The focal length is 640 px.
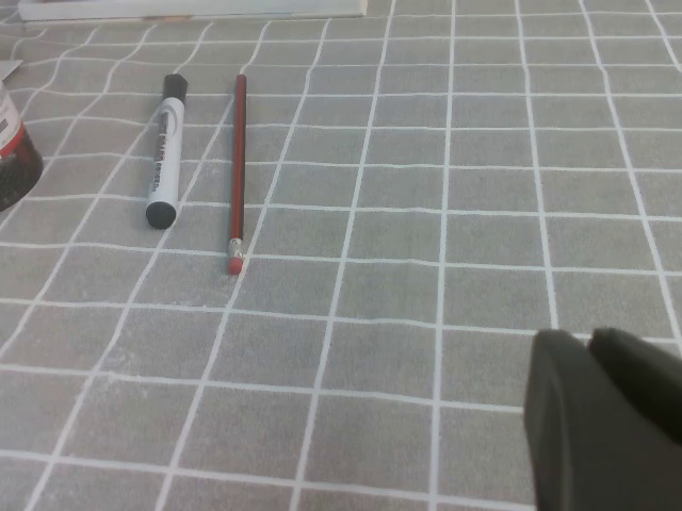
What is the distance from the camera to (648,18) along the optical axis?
0.466 metres

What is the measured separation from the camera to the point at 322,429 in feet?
0.809

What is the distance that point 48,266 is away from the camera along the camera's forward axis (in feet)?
1.074

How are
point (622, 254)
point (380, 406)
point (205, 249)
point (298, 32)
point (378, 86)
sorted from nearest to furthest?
point (380, 406)
point (622, 254)
point (205, 249)
point (378, 86)
point (298, 32)

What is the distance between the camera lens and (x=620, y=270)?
0.961 ft

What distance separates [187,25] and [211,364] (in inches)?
13.80

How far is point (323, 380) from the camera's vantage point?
26.3 cm

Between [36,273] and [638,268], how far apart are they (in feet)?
0.944

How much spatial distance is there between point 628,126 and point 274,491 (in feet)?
0.941

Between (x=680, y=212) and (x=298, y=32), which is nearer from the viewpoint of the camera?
(x=680, y=212)

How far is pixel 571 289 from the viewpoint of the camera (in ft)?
0.943

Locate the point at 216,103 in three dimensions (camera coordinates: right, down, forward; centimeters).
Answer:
(-7.7, -10.6, 43.1)

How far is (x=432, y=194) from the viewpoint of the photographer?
344mm

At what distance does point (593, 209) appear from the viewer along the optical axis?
325mm

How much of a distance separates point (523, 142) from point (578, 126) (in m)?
0.035

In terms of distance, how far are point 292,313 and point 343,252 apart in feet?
0.147

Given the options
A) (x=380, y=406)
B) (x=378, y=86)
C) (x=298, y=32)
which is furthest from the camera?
(x=298, y=32)

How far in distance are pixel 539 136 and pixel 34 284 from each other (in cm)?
28.4

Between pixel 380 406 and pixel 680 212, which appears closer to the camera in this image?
pixel 380 406

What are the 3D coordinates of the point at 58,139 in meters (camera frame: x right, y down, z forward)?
(-0.174, -0.078, 0.413)

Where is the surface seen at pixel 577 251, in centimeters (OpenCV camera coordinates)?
(11.5, -0.5, 30.4)

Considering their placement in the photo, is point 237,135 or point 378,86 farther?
point 378,86

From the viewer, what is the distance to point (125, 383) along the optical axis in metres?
0.271
